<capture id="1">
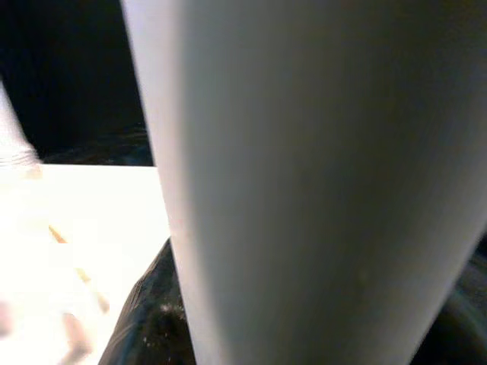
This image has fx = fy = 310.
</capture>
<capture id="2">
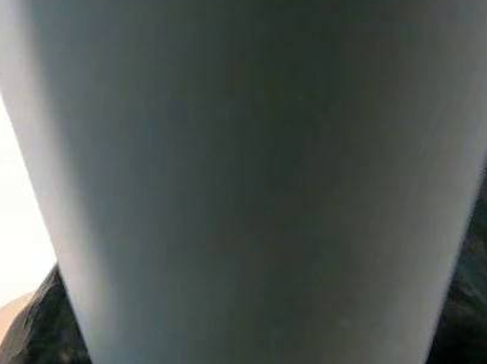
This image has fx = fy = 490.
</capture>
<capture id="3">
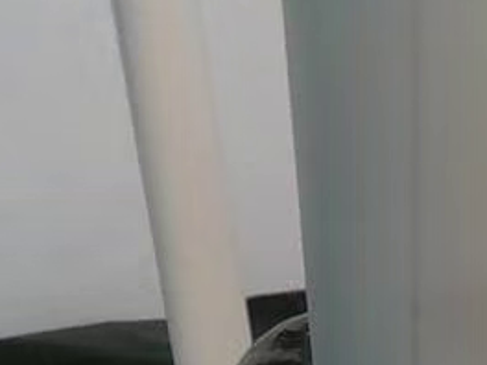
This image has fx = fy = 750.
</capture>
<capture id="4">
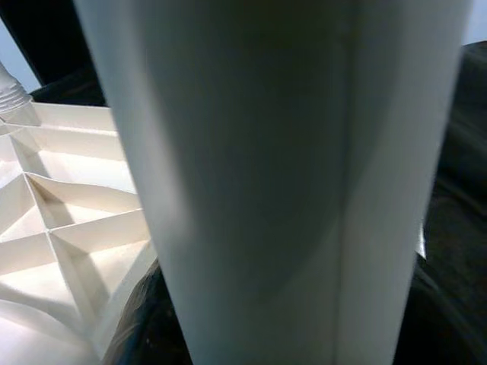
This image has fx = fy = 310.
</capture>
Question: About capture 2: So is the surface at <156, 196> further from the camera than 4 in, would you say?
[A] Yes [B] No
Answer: B

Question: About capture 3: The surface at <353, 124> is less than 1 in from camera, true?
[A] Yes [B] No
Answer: B

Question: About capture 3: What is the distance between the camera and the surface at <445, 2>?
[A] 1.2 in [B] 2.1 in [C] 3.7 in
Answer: B

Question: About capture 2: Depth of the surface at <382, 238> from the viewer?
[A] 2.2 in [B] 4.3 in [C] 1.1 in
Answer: A

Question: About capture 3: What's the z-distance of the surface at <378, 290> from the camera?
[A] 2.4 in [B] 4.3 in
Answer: A

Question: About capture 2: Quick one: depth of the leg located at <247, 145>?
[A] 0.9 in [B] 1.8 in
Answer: B

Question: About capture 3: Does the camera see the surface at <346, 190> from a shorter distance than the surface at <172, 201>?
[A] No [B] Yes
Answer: B

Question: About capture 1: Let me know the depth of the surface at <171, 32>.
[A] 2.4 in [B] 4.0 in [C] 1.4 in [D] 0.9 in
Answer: C

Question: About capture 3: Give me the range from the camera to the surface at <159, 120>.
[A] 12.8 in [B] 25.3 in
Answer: A

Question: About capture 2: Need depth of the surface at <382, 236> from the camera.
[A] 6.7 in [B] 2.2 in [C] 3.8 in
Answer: B

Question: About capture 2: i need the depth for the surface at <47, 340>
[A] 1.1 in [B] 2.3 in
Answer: B

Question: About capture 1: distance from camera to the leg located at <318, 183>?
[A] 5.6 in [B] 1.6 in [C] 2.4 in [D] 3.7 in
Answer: B

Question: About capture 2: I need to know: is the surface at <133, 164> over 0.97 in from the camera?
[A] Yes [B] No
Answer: A

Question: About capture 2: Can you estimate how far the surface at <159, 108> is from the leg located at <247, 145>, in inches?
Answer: 0.3 in.

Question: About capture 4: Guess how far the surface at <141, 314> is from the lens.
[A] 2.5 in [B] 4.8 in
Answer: A

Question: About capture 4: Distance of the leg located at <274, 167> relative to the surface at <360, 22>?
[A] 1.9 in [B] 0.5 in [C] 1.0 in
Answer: C

